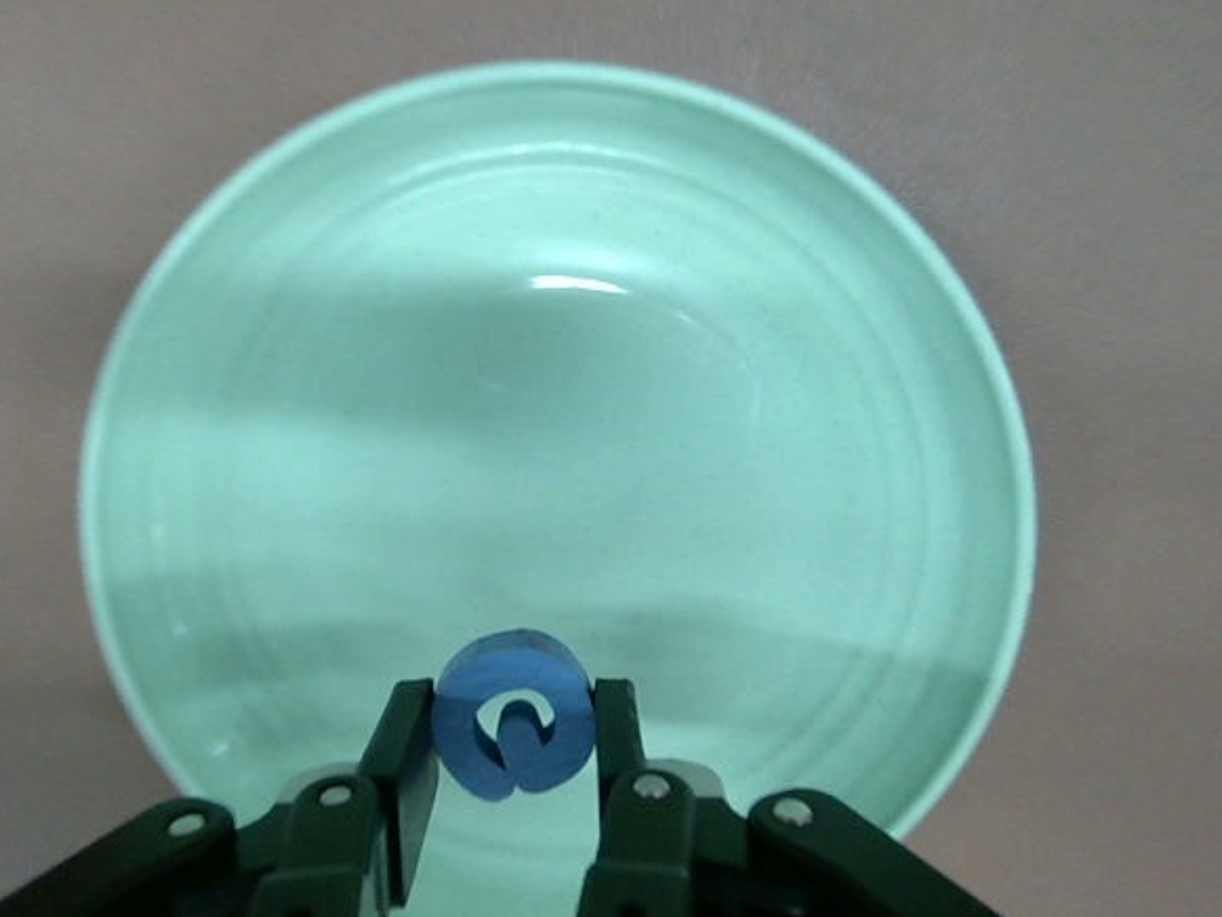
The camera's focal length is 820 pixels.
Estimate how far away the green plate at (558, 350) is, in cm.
16.7
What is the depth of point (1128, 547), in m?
0.186
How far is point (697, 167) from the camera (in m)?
0.164
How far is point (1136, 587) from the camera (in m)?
0.188
